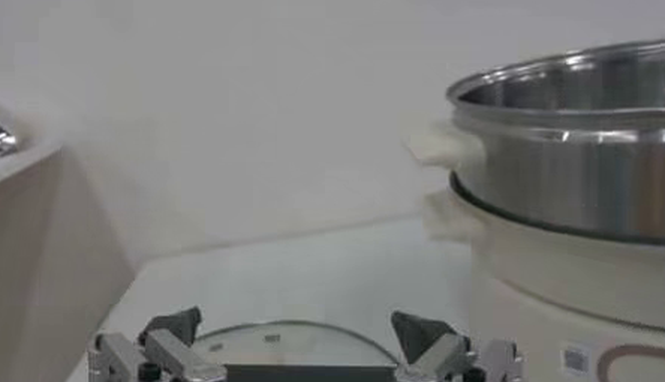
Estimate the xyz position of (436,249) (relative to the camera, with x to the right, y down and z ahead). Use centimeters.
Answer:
(12.8, 7.3, 63.2)

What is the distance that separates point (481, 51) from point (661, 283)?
451 millimetres

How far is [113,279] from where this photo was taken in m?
0.723

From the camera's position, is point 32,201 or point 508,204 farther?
point 32,201

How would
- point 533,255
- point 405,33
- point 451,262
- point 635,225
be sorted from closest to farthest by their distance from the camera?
point 635,225 < point 533,255 < point 451,262 < point 405,33

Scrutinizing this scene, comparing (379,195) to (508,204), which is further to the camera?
(379,195)

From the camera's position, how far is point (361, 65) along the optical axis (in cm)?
66.3

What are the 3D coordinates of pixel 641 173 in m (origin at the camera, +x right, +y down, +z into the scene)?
(0.156, -0.009, 0.267)

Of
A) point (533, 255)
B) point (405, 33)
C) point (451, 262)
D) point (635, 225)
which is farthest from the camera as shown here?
point (405, 33)

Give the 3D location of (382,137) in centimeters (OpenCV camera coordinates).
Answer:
(6.7, -7.4, 69.2)

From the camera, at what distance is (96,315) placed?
2.421 ft

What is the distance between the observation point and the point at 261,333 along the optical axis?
1.648 feet

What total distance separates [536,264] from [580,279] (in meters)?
0.027

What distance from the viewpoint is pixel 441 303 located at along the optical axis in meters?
0.517

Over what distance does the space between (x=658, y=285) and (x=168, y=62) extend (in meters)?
0.577

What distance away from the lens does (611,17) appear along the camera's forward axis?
66.6 cm

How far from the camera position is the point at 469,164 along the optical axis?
0.348 meters

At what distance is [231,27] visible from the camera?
0.635m

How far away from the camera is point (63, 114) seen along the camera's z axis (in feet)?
2.125

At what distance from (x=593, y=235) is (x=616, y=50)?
0.822 ft

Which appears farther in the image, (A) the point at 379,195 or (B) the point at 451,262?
(A) the point at 379,195

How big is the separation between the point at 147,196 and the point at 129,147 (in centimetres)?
7.6

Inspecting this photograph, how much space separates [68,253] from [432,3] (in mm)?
626
